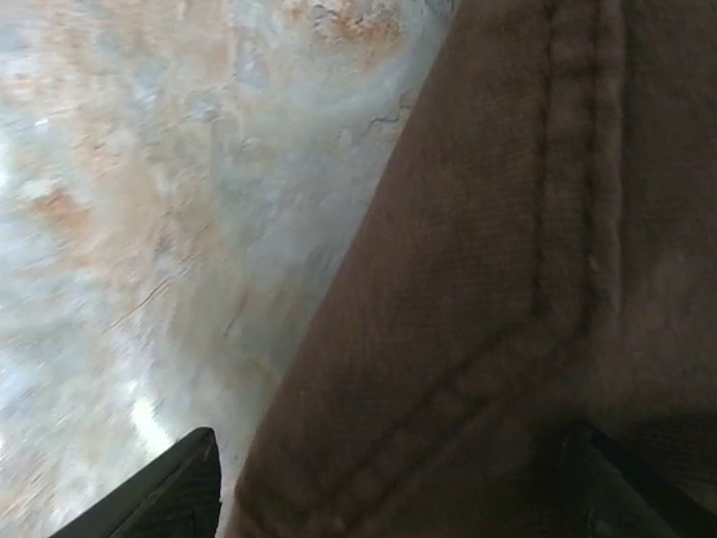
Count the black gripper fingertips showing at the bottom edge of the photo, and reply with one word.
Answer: Two
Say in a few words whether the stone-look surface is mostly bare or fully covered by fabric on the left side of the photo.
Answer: mostly bare
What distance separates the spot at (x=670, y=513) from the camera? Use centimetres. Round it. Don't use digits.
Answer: Six centimetres.
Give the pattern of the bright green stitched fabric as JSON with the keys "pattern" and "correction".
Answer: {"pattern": "plain", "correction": "the stitched fabric is dark brown, not bright green"}
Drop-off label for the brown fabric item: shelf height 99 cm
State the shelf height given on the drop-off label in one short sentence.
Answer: The shelf height on the label is 99 cm.
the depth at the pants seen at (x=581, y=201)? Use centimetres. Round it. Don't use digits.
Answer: Nine centimetres.
